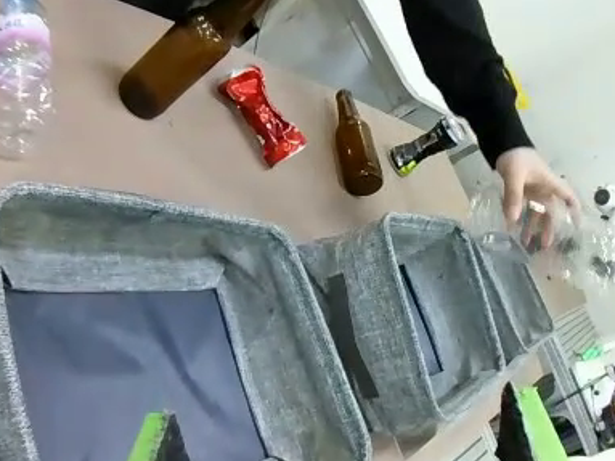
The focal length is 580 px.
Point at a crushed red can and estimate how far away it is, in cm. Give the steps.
Pixel: (281, 138)
Edge pixels: (235, 71), (289, 156)
Apparent size = sqrt((289 - 235)**2 + (156 - 71)**2) = 101 px
Actual size ~ 11.9 cm
Depth = focal length * actual size / apparent size = 580 * 11.9 / 101 = 68.3 cm
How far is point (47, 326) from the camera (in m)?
0.36
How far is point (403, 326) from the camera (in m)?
0.55
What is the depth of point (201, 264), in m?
0.49
